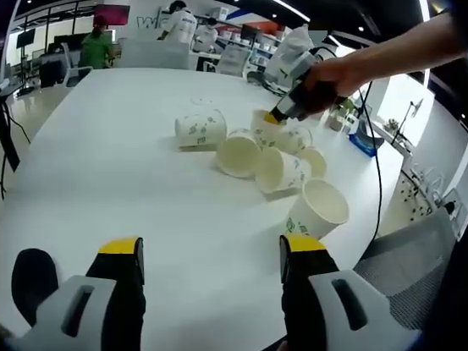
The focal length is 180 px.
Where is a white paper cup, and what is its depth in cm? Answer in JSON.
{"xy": [205, 128], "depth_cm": 32.0}
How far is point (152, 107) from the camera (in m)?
0.479
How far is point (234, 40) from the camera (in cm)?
444.7
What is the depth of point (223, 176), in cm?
30.3
